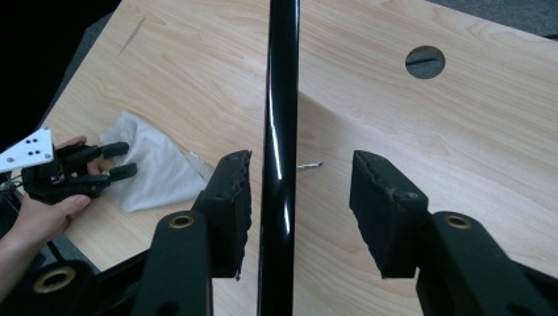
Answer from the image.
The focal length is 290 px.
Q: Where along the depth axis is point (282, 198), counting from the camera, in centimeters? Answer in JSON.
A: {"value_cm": 9.0}
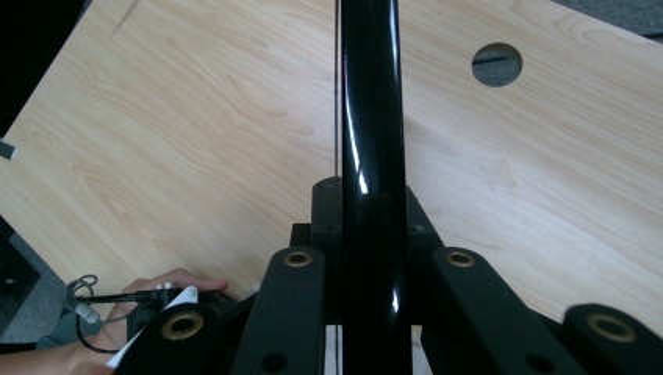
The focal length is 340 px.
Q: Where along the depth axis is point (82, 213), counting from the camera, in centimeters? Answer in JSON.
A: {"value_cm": 46.2}
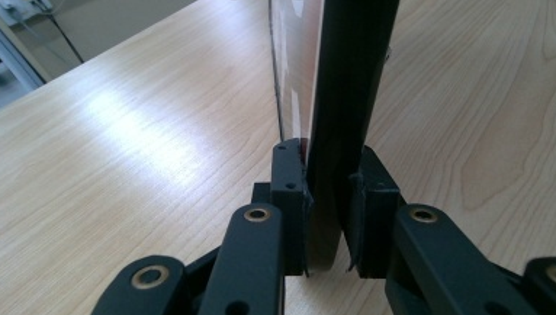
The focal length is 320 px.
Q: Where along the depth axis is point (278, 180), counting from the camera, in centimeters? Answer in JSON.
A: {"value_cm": 8.4}
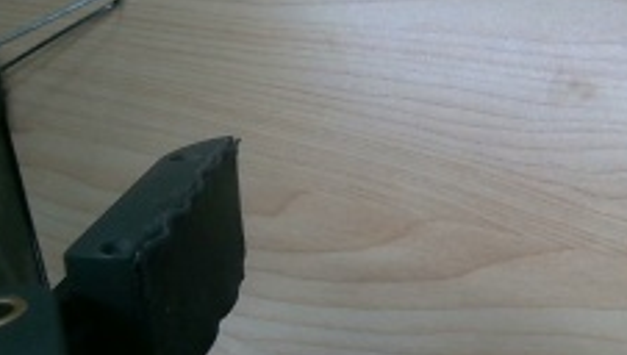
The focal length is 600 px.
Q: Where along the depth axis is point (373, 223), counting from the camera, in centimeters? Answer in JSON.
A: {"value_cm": 24.6}
